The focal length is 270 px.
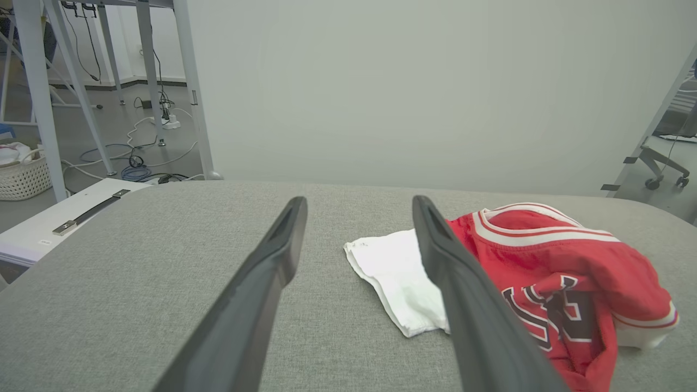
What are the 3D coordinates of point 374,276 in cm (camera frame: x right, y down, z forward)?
(2.7, 9.1, 27.0)

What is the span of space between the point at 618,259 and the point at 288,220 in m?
0.289

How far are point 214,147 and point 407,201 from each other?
0.524 m

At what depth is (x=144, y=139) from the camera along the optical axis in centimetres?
151.2

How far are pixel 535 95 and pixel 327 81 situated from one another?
1.655 ft

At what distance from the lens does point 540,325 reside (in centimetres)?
21.7

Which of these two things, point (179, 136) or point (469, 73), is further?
point (179, 136)

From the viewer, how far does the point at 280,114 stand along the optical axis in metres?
0.643

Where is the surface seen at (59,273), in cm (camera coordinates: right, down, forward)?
(-31.5, 9.3, 27.2)

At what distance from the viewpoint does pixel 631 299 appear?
0.193m

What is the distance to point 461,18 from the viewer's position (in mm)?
549

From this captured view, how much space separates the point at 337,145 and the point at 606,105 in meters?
0.700

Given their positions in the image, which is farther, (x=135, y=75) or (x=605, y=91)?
(x=135, y=75)

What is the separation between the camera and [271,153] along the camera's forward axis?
0.695 metres

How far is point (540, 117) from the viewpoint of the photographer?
0.664 meters

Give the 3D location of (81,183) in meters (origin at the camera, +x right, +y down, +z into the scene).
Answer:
(-1.090, -0.016, 1.042)

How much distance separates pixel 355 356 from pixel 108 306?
0.233m

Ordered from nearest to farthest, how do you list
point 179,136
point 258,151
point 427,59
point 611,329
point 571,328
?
point 611,329, point 571,328, point 427,59, point 258,151, point 179,136

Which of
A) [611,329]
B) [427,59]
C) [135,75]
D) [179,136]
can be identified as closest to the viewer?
[611,329]

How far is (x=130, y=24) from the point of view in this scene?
234.7cm

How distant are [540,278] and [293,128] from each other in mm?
574

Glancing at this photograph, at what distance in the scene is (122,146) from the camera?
4.565 feet

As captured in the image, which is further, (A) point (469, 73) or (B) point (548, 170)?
(B) point (548, 170)
